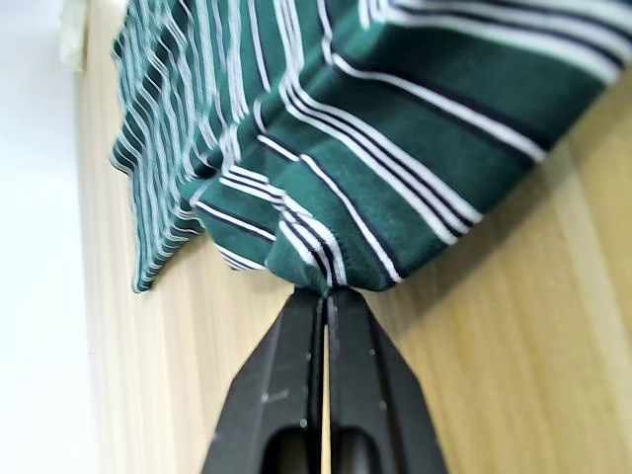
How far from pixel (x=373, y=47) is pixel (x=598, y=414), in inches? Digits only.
4.1
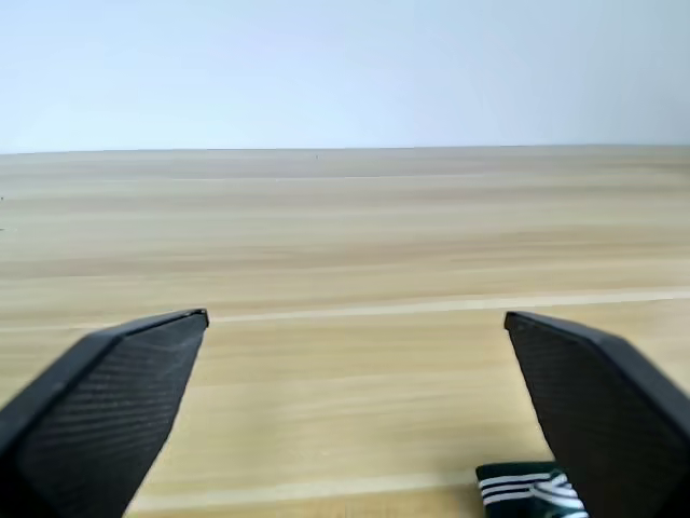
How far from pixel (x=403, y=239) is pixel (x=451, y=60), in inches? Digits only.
13.0
